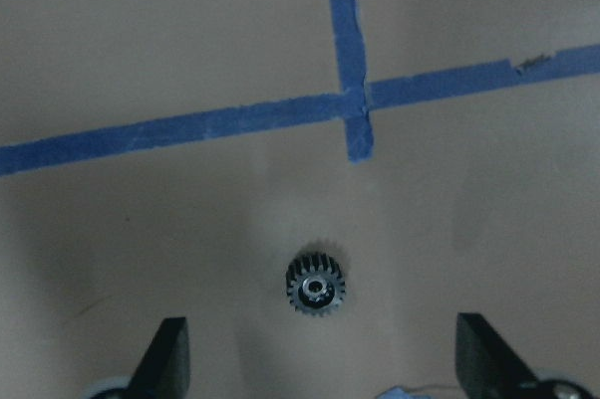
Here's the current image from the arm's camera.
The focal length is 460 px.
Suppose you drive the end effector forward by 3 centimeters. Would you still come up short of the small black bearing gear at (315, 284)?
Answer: nope
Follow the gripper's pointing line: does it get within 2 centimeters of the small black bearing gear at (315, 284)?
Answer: yep
